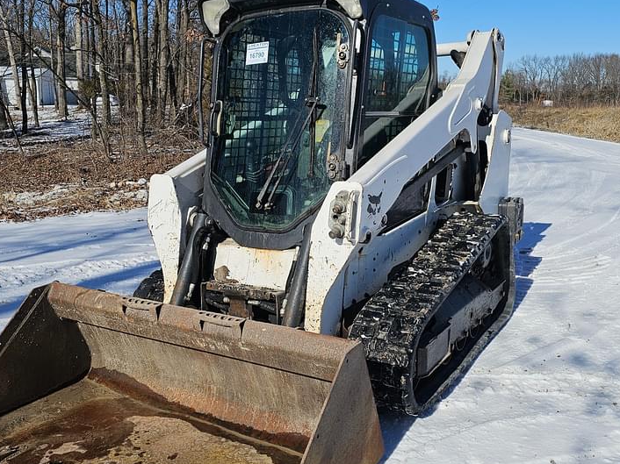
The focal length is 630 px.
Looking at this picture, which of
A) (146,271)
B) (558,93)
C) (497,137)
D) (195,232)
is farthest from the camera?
(558,93)

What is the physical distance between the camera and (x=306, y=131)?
3.68 metres

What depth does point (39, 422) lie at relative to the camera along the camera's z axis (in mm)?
3328

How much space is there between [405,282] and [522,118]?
92.8ft

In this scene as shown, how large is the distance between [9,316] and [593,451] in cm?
431

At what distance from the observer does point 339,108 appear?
11.7 feet

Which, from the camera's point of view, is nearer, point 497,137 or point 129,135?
point 497,137

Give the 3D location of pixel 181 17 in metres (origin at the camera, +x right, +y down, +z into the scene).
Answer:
(-4.01, -6.67, 19.79)

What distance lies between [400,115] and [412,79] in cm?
31

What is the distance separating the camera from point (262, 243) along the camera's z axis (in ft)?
12.0

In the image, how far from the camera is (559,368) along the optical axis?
4133 millimetres

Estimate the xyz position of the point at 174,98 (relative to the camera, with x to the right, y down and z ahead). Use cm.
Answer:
(-417, -408, 1936)

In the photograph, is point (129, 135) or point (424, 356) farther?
point (129, 135)

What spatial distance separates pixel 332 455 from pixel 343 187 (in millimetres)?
1301

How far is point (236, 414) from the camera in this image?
10.8ft

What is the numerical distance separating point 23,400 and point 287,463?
162 cm

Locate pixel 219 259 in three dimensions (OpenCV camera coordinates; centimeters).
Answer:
(-55, 17, 383)

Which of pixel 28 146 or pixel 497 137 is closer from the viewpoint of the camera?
pixel 497 137

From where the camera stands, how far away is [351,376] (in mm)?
2559

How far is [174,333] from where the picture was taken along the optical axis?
318 cm

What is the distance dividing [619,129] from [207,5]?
19591 mm

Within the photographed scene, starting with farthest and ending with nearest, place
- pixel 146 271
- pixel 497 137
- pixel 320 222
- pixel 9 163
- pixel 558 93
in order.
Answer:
pixel 558 93 → pixel 9 163 → pixel 146 271 → pixel 497 137 → pixel 320 222

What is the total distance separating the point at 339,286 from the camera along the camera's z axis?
3.33 meters
